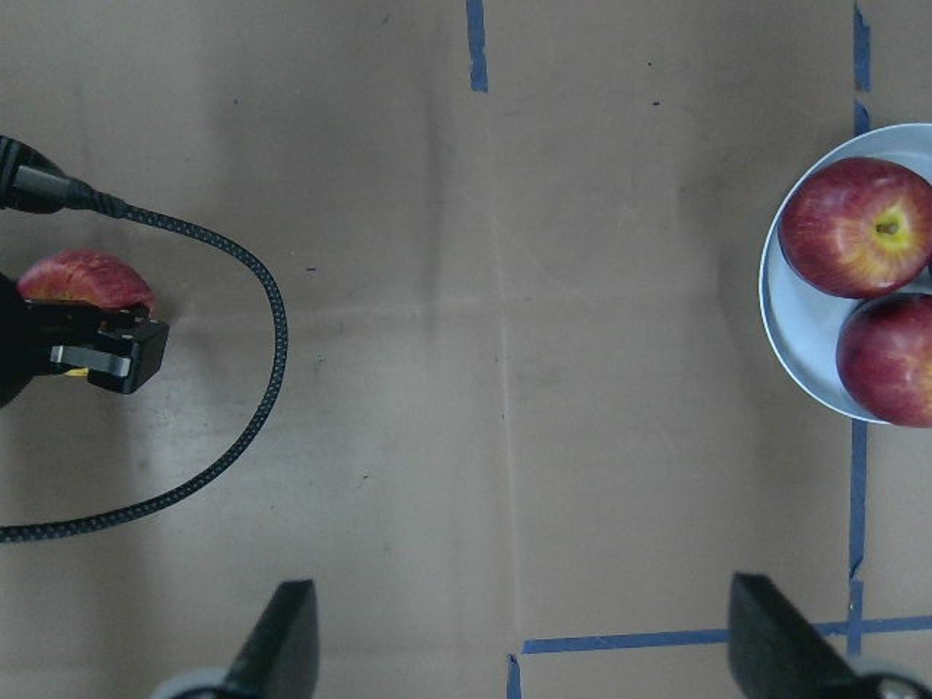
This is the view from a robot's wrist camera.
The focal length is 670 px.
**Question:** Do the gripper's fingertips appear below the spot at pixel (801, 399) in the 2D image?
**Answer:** Yes.

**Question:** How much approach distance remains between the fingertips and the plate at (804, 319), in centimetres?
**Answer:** Approximately 27 cm.

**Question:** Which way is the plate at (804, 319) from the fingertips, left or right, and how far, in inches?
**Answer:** It's 8 in right.

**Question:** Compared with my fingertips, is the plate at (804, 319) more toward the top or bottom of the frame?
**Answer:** The plate at (804, 319) is nearer the top of the frame than the fingertips.

